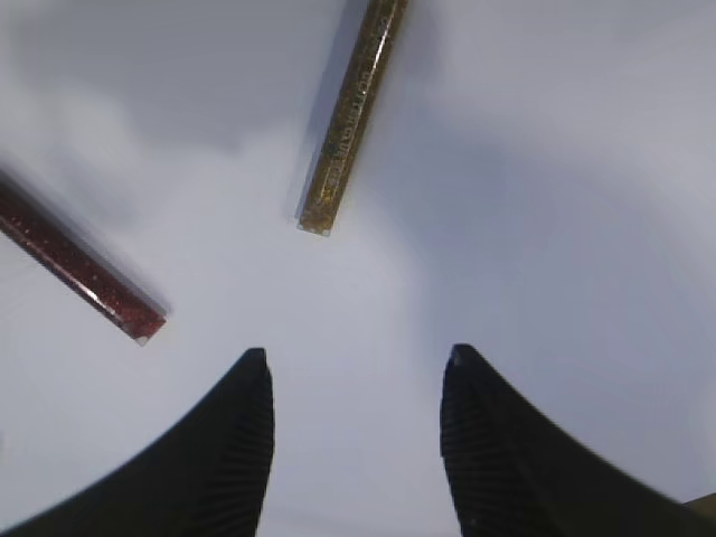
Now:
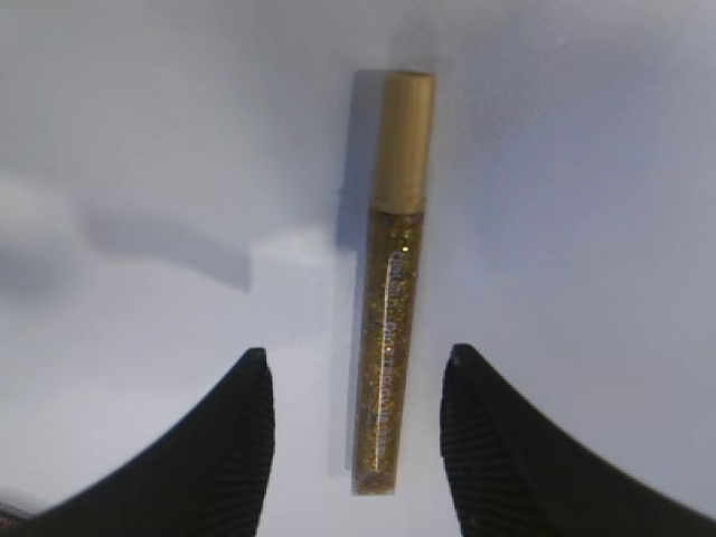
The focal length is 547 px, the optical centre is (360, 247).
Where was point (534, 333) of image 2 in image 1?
[453, 135]
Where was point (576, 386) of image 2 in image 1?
[473, 189]
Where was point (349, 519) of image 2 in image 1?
[282, 273]
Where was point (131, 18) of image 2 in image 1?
out of view
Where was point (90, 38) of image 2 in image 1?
out of view
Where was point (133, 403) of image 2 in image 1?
[146, 113]
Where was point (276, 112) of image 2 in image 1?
out of view
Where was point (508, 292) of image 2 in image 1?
[443, 95]
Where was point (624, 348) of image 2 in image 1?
[510, 165]
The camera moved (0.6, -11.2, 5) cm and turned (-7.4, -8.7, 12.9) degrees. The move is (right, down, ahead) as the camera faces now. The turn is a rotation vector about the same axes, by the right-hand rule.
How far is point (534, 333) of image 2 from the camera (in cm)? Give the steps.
In image 1: (453, 135)
Lens distortion: small
Without the rotation = (453, 135) rotated by (7.4, 8.7, -12.9) degrees = (508, 25)
Disparity in y = 25 − 333 = -308 px
Pixels from centre = 25 − 247 = -222 px
Depth = (focal length × move down − pixels from centre × move ahead) / disparity = (547 × (-11.2) − (-222) × 5) / (-308) = (-6126.4 − (-1110)) / (-308) = -5016.4 / (-308) = 16.3 cm
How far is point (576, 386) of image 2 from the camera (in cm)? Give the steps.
In image 1: (473, 189)
Lens distortion: small
Without the rotation = (473, 189) rotated by (7.4, 8.7, -12.9) degrees = (541, 77)
Disparity in y = 77 − 386 = -309 px
Pixels from centre = 77 − 247 = -170 px
Depth = (focal length × move down − pixels from centre × move ahead) / disparity = (547 × (-11.2) − (-170) × 5) / (-309) = (-6126.4 − (-850)) / (-309) = -5276.4 / (-309) = 17.1 cm
